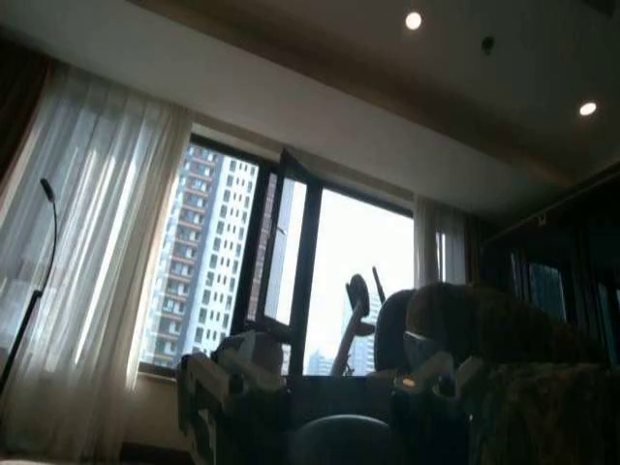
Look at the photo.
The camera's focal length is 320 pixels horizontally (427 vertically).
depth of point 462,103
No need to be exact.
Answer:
It's 255 cm away.
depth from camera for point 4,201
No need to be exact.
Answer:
Around 244 cm.
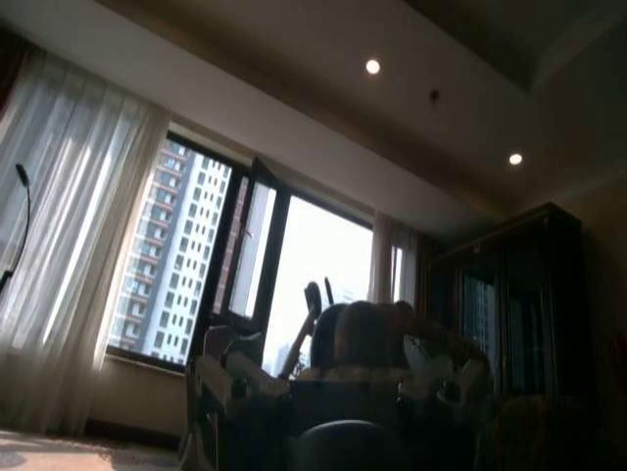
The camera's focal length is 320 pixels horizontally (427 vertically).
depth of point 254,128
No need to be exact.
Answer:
It's 304 cm away.
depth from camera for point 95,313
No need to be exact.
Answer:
Around 264 cm.
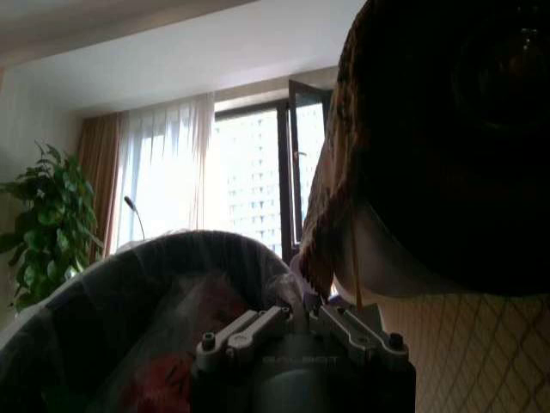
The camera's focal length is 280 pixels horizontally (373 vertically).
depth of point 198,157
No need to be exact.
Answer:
It's 309 cm away.
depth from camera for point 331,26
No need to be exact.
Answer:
Around 240 cm.
